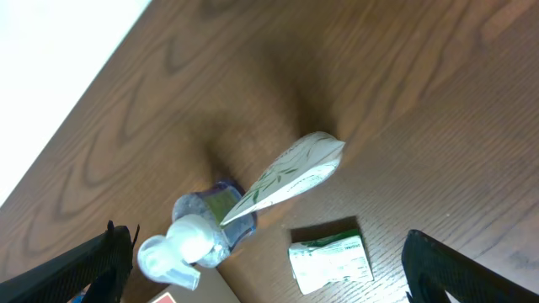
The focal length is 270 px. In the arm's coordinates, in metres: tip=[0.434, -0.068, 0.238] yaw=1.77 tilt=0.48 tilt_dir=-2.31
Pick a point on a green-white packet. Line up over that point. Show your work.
Green-white packet: at (328, 259)
Spot straight below the gripper: (328, 170)
Gap right in the picture ≈ 0.006 m
Gap up in the picture ≈ -0.097 m
Picture right, in the arm's axes = (cos(yaw), sin(yaw)) = (cos(1.77), sin(1.77)) = (-0.198, 0.980)
Picture up, in the arm's axes = (-sin(yaw), cos(yaw)) = (-0.980, -0.198)
Move = gap right * picture right + gap up * picture up = 0.006 * (-0.198, 0.980) + (-0.097) * (-0.980, -0.198) = (0.094, 0.025) m
Target = tip + move = (0.434, -0.068) + (0.094, 0.025) = (0.528, -0.043) m
Length of the move = sqrt(0.094^2 + 0.025^2) = 0.097 m
Lined up to begin with (within 0.02 m)? 0.097 >= 0.02, so no
